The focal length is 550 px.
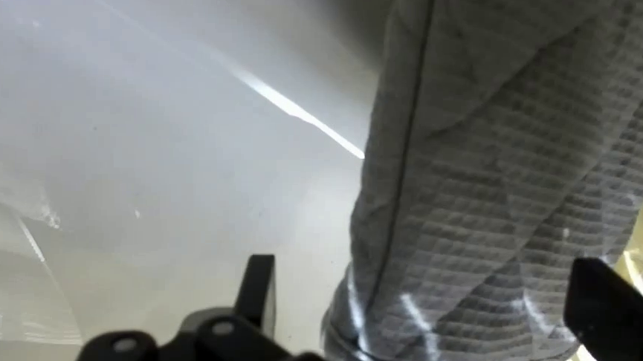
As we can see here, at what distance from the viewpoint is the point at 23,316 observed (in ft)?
1.039

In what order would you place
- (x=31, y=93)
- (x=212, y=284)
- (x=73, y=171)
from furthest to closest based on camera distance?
1. (x=212, y=284)
2. (x=73, y=171)
3. (x=31, y=93)

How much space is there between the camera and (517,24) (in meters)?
0.131

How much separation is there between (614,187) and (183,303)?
294 millimetres

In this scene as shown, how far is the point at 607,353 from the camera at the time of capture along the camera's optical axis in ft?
0.447

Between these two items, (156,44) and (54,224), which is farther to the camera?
(54,224)

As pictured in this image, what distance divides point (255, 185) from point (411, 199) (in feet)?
0.783

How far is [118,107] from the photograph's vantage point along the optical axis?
29.5cm

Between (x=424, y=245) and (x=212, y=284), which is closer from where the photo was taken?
(x=424, y=245)

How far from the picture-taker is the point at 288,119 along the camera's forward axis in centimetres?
34.4

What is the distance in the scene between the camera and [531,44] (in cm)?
13.5

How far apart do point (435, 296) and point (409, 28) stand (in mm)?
69

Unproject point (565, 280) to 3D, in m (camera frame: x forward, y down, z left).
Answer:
(0.177, 0.033, -0.080)

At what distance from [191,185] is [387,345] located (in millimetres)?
225

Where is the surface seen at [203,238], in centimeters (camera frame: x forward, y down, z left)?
(36.9, 3.9, 8.1)

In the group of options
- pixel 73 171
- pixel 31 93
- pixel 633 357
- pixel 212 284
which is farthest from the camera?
pixel 212 284

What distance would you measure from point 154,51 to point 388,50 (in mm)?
182

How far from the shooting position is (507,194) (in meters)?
0.148

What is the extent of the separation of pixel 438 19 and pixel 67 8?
0.656 feet

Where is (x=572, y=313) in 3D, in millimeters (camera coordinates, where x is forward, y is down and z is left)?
(155, 38, -72)

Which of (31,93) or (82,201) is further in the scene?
(82,201)

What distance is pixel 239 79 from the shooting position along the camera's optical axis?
312 millimetres

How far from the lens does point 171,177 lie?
33.4 cm
